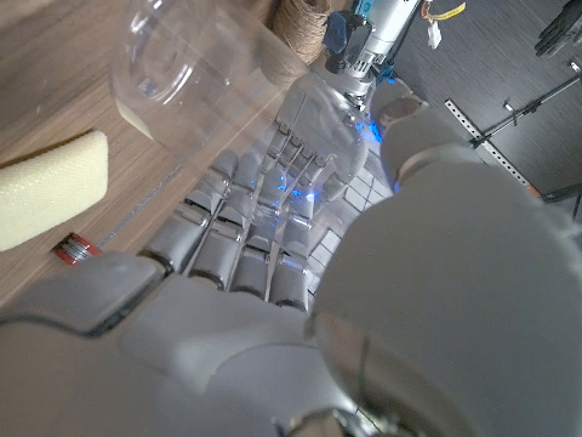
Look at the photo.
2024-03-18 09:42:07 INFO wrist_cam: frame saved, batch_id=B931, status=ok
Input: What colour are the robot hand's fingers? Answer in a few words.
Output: Grey
Input: distance between the surface at <12, 259> and the surface at <479, 91>, in m? Leave out the unit.
Output: 2.26
Input: What depth would a depth sensor at the camera report for the yellow sponge @ <33, 192>, in m? Leave out the unit.
Output: 0.18
Input: Depth to the surface at <479, 91>, please. Measure in m. Leave out the unit.
Output: 1.80
Input: Could you work out the distance between the surface at <451, 28> and the yellow sponge @ <33, 192>, in m? Leave out the unit.
Output: 2.10
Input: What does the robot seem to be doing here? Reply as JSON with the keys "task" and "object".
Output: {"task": "holding or grasping an object", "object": "clear plastic container"}
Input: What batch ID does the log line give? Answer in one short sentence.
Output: The batch ID is B931.
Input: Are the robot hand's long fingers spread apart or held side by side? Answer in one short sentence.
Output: The long fingers are held side by side.
